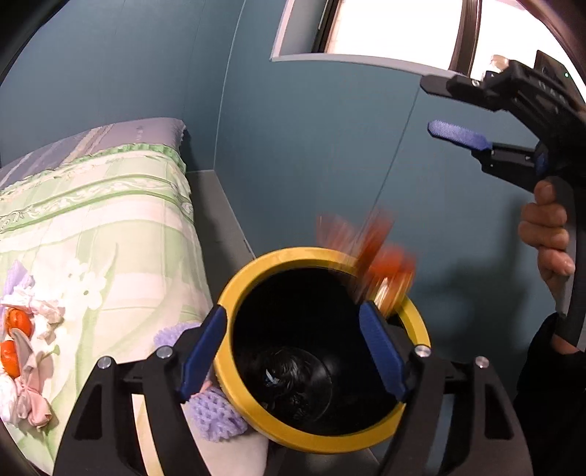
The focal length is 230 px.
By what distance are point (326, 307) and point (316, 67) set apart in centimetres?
59.1

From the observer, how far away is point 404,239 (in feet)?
1.193

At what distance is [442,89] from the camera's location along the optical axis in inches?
3.56

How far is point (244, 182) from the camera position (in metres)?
1.037

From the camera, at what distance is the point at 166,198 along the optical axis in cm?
41.3

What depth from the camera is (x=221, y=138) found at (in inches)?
54.56

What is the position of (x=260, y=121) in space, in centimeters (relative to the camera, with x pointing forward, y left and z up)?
(79.7, 13.2, 51.6)

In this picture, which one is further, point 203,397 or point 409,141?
point 409,141

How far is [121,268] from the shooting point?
0.793ft

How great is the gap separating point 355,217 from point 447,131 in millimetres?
327

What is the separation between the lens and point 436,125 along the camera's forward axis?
143 mm

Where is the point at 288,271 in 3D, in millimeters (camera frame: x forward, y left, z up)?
(316, 7, -31)

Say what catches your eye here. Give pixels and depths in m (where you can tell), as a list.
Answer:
- orange snack wrapper (381,264)
- green bedspread (92,220)
- bin (238,293): 0.246 m

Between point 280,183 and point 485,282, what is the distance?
0.646 m

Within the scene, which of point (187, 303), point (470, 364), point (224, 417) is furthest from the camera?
point (187, 303)

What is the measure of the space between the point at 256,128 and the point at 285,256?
2.497ft

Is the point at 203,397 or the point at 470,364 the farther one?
the point at 203,397

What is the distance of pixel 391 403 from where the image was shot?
0.215 metres
